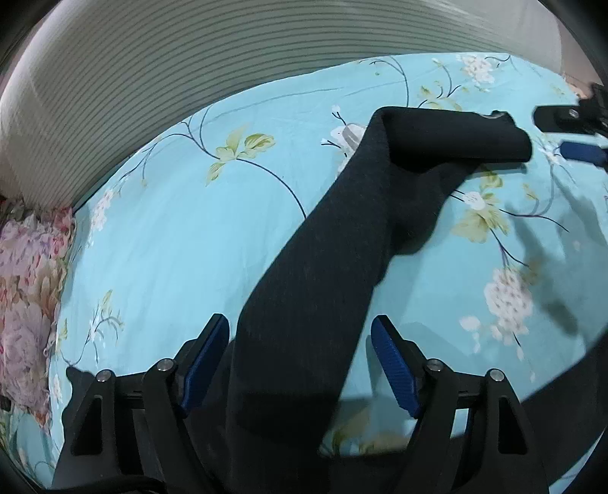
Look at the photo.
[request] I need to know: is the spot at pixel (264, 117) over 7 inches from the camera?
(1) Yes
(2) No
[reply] 1
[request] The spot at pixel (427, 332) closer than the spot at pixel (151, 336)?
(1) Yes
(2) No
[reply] 1
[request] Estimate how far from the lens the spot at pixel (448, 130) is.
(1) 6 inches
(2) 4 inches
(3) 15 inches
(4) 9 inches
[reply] 1
